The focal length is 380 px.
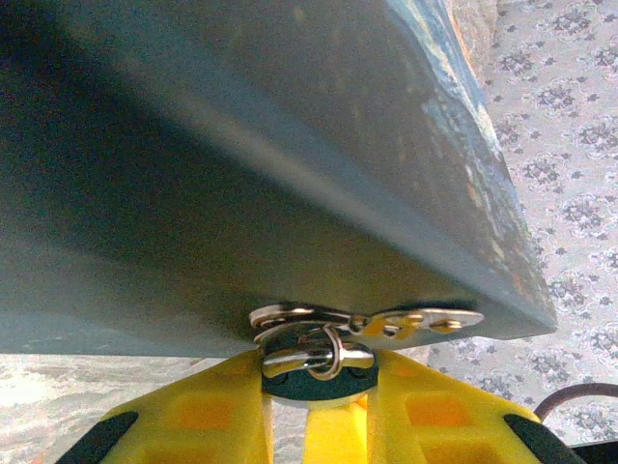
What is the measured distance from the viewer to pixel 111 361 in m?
0.149

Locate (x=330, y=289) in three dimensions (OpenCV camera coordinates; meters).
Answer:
(0.003, 0.010, 0.066)

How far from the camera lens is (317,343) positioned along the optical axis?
82 mm

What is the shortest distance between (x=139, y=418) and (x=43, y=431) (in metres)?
0.105

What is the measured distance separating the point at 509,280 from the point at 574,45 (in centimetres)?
67.7

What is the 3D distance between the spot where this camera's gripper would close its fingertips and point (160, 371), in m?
0.108

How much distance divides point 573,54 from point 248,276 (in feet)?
2.334

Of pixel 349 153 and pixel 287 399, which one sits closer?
pixel 349 153

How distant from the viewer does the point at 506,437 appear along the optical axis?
0.186ft

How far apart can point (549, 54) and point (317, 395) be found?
0.701 meters

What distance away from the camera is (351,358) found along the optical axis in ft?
0.271

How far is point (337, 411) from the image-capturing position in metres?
0.112

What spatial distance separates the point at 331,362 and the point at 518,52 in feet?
2.314

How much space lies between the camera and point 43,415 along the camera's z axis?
131mm

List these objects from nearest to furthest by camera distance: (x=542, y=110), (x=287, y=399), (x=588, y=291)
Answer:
1. (x=287, y=399)
2. (x=588, y=291)
3. (x=542, y=110)

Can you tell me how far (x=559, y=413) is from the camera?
0.547m

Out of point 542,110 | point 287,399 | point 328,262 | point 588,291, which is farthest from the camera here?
point 542,110

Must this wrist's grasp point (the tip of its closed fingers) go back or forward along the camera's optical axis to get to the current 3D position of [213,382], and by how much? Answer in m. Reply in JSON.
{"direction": "back", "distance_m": 0.019}

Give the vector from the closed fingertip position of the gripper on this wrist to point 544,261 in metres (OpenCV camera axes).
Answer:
(0.351, 0.009, 0.482)

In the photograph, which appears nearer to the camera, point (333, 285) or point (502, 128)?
point (333, 285)

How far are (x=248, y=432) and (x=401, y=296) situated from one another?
0.115ft

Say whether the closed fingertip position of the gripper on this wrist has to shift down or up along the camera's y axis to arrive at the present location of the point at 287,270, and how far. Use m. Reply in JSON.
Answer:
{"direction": "up", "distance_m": 0.029}

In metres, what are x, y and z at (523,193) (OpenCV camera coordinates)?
(0.333, -0.061, 0.597)

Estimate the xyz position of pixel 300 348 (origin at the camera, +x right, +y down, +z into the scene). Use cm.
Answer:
(-0.3, 2.4, 8.0)

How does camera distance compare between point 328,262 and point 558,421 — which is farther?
point 558,421

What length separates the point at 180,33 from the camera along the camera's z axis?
31 mm

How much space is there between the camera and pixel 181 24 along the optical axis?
3.2 cm
